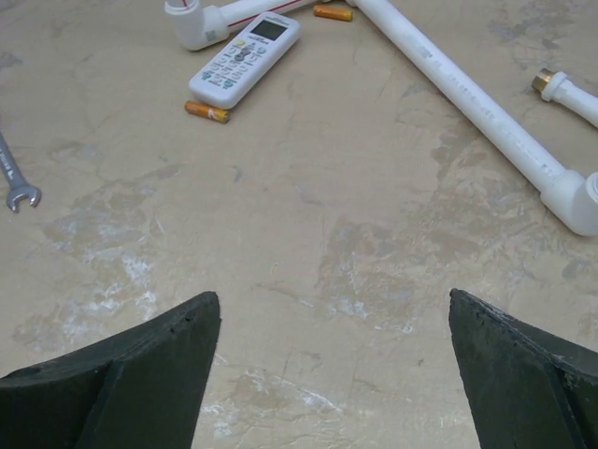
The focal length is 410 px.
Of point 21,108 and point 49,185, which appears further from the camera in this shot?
point 21,108

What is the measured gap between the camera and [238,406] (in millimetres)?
262

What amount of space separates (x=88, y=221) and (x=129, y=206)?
0.033 meters

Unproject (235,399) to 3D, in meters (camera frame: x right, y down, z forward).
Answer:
(-0.040, 0.113, 0.265)

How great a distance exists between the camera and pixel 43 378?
70 millimetres

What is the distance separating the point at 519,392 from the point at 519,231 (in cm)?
25.3

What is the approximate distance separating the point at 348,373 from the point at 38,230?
0.269 m

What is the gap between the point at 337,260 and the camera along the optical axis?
30.7 cm

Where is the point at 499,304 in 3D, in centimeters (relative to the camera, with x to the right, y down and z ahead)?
(14.4, 5.7, 27.7)

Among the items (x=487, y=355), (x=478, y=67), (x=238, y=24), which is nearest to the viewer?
(x=487, y=355)

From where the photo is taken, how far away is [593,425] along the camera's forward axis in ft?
0.198

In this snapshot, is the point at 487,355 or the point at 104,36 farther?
the point at 104,36

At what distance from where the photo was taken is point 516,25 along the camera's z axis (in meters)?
0.427

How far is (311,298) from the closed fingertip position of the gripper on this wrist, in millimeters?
149

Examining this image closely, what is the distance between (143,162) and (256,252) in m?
0.139

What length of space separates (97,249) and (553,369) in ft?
1.078

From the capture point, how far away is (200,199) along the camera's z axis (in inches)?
13.59

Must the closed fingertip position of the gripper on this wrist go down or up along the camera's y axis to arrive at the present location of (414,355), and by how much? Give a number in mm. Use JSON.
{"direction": "down", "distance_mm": 60}

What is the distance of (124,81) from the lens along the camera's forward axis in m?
0.426

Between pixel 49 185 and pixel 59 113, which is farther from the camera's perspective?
pixel 59 113

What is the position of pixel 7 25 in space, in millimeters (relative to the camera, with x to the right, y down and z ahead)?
(-324, -222, 488)

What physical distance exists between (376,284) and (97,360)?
232mm

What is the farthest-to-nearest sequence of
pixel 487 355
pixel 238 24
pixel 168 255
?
1. pixel 238 24
2. pixel 168 255
3. pixel 487 355

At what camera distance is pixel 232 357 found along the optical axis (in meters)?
0.278

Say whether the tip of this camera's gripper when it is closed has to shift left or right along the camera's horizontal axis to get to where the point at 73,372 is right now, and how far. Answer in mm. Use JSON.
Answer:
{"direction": "left", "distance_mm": 52}

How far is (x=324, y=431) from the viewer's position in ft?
0.819

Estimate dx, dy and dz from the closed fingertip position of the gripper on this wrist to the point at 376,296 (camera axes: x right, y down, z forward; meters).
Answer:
(0.043, 0.024, 0.142)
